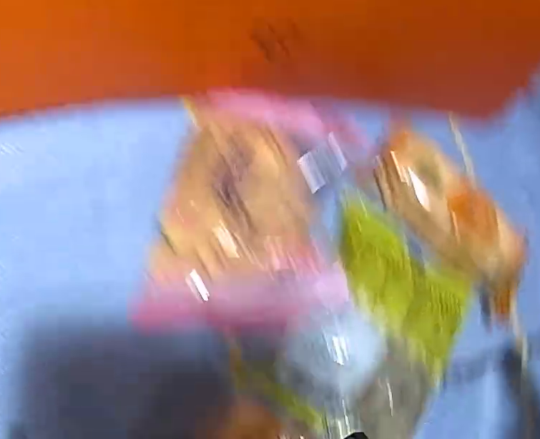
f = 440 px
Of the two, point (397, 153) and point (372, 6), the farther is point (397, 153).
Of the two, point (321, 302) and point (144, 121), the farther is point (144, 121).
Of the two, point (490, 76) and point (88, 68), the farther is point (490, 76).
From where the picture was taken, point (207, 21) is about 15.9 centimetres away.
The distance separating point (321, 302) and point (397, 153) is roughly 9.3 centimetres.
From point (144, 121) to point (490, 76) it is 18.8 centimetres.
